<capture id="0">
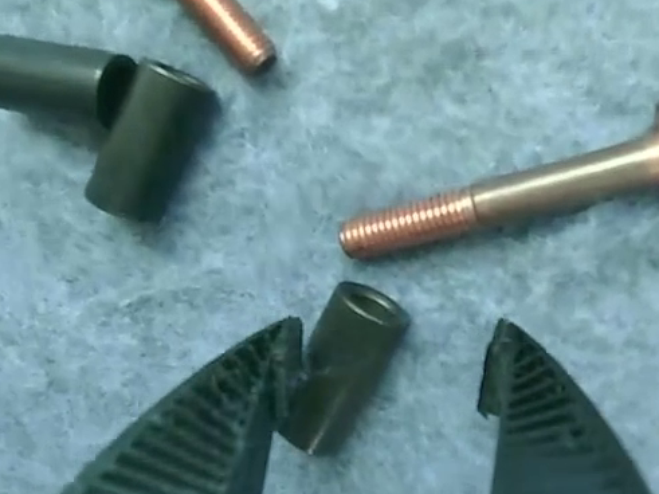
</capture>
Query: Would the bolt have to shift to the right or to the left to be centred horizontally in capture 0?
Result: Left.
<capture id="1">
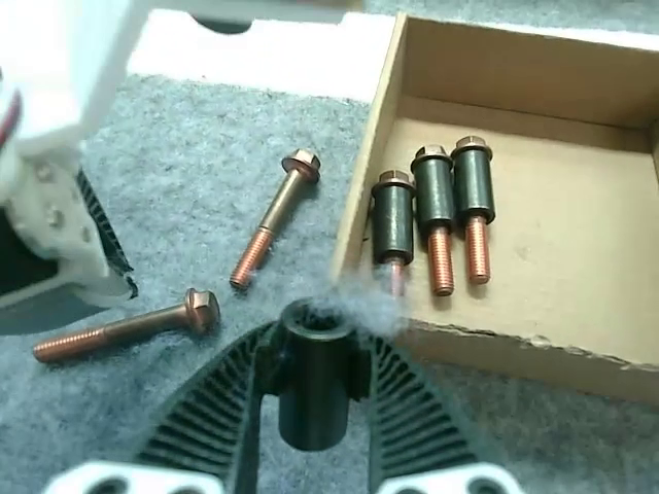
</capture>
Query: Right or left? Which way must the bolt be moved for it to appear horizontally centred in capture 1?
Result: Right.
